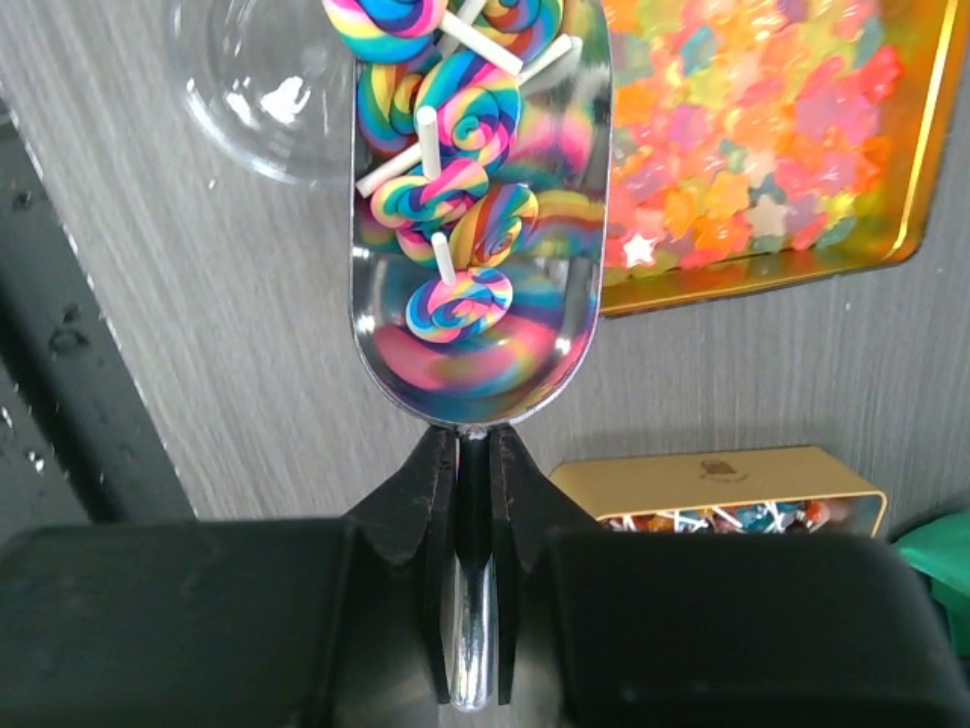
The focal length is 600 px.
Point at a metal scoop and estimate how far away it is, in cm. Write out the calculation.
Location: (473, 385)
Edges: (357, 345), (582, 358)
Size in pixels = √((582 − 357)² + (358 − 345)²) = 225 px
Physical size ≈ 5.1 cm
Distance = focal length × physical size ÷ size in pixels = 600 × 5.1 ÷ 225 = 13.6 cm
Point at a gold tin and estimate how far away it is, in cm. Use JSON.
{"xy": [928, 31], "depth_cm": 25.1}
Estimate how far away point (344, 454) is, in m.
0.30
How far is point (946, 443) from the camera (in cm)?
40.8
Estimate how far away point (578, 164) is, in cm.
13.1
